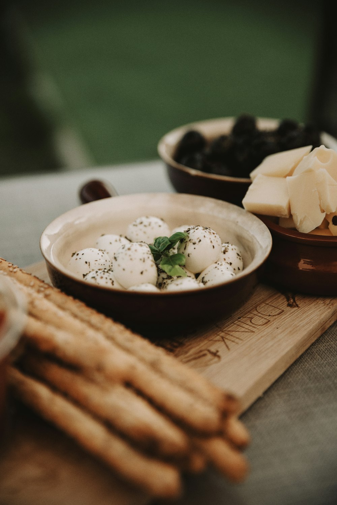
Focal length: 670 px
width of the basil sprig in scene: 23 millimeters
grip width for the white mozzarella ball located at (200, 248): 24 millimeters
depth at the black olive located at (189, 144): 528 millimeters
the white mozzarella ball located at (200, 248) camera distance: 388 millimeters
